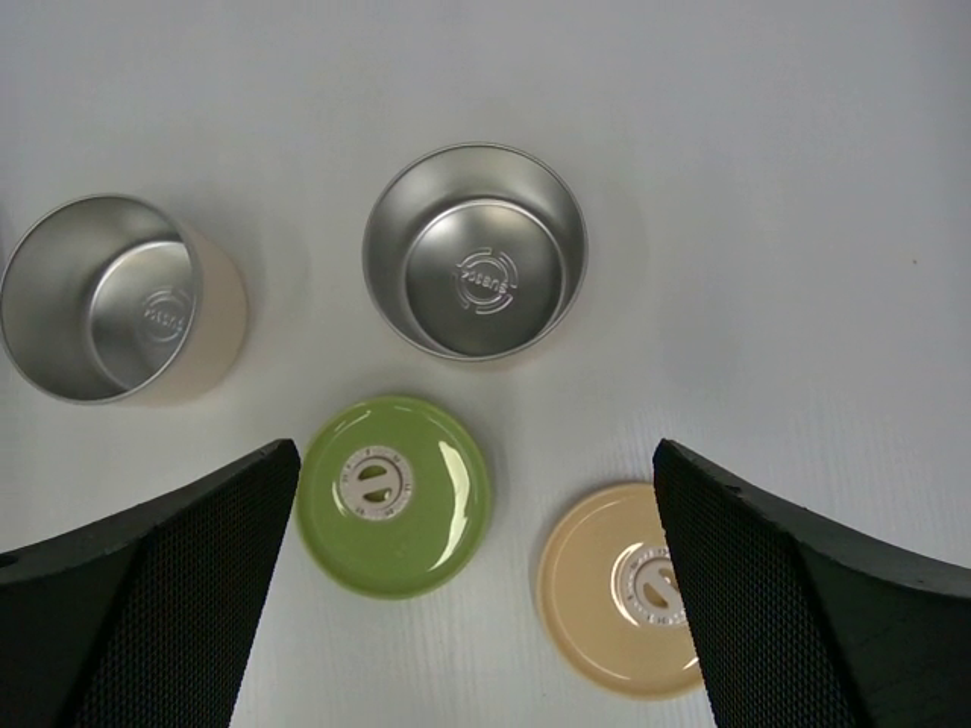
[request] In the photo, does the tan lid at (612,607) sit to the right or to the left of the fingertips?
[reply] right
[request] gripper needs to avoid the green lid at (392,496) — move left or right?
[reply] right
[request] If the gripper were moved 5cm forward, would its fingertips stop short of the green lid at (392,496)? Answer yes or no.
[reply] Yes
